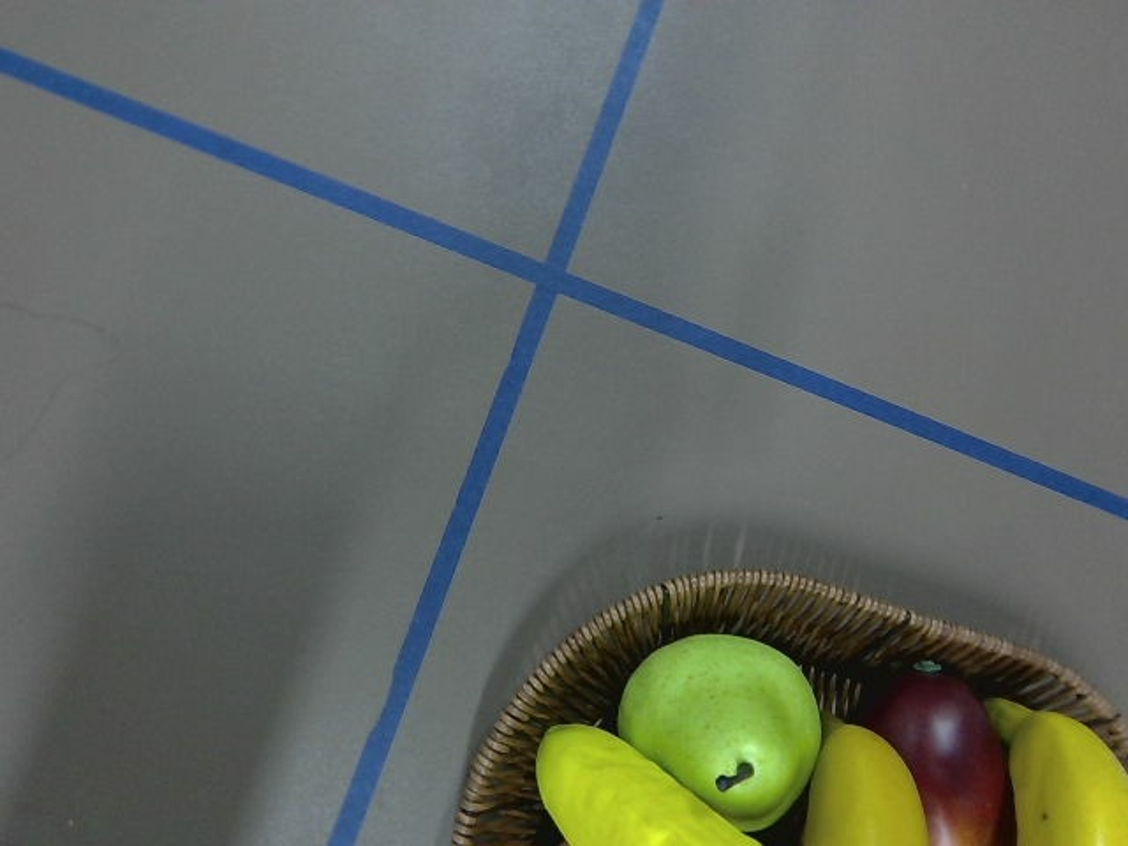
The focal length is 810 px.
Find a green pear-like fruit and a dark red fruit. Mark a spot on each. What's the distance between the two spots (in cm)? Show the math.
Green pear-like fruit: pixel (718, 709), depth ≈ 28.3 cm
Dark red fruit: pixel (929, 714), depth ≈ 31.7 cm
Offset across the image ≈ 9.0 cm
Depth offset = 31.7 − 28.3 = 3.4 cm
Straight-line distance = √(offset across the image² + depth offset²) = √(9.0² + 3.4²) = 9.6 cm
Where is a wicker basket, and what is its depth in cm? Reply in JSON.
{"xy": [848, 638], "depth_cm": 34.1}
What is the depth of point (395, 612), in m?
0.34
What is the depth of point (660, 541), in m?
0.36
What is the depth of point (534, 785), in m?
0.31
